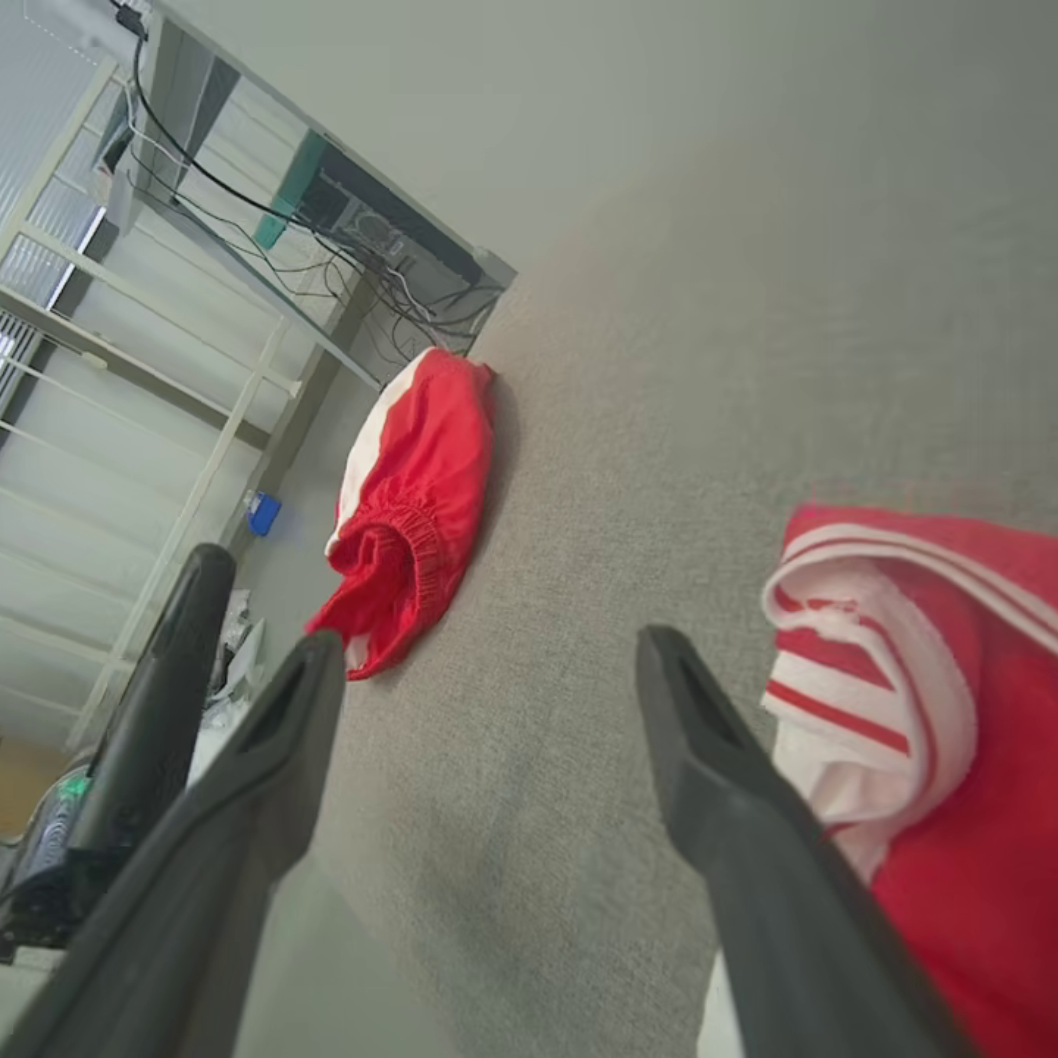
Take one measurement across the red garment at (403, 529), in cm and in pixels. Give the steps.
Real size ≈ 20.4 cm
Edge pixels: (368, 676), (447, 352)
Apparent size = sqrt((447 - 368)^2 + (676 - 352)^2) = 333 px
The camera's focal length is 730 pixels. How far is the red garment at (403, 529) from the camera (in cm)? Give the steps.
Depth = focal length * real size / apparent size = 730 * 20.4 / 333 = 44.7 cm
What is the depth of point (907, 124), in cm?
26.2
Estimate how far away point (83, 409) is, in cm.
208.6
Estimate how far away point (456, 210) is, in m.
1.037
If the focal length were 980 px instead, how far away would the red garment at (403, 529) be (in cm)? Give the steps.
Depth = focal length * real size / apparent size = 980 * 20.4 / 333 = 60.0 cm
